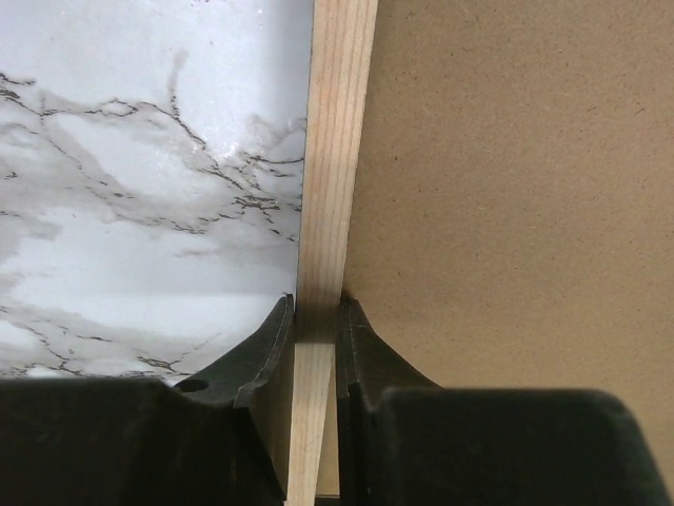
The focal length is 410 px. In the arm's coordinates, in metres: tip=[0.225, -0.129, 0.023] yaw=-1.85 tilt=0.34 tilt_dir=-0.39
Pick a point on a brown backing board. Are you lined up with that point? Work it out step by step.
Brown backing board: at (511, 257)
Where the gripper would land: (322, 292)
Gap right in the picture ≈ 0.069 m
Gap up in the picture ≈ 0.016 m
Picture right, in the arm's axes = (cos(yaw), sin(yaw)) = (cos(-1.85), sin(-1.85)) = (-0.276, -0.961)
Picture up, in the arm's axes = (-sin(yaw), cos(yaw)) = (0.961, -0.276)
Move = gap right · picture right + gap up · picture up = 0.069 · (-0.276, -0.961) + 0.016 · (0.961, -0.276) = (-0.004, -0.071) m
Goal = tip + move = (0.225, -0.129) + (-0.004, -0.071) = (0.221, -0.200) m
Distance to move = √((-0.004)² + (-0.071)²) = 0.071 m
Lined up (within 0.02 m)? 0.071 ≥ 0.02, so no
